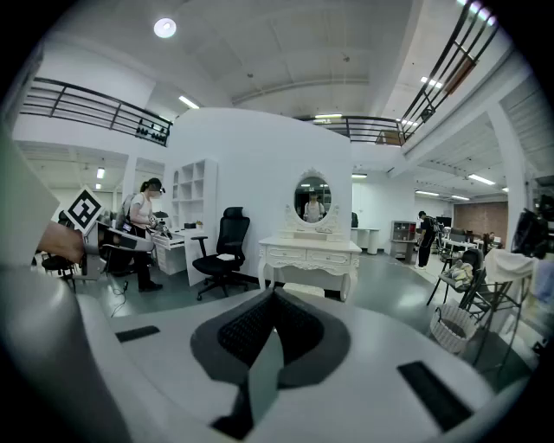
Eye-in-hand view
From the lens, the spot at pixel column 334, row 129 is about 109.3 inches away.
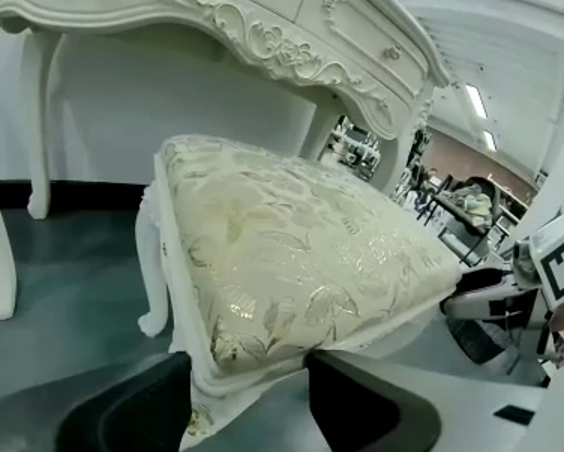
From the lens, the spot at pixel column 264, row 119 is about 31.5 inches away.
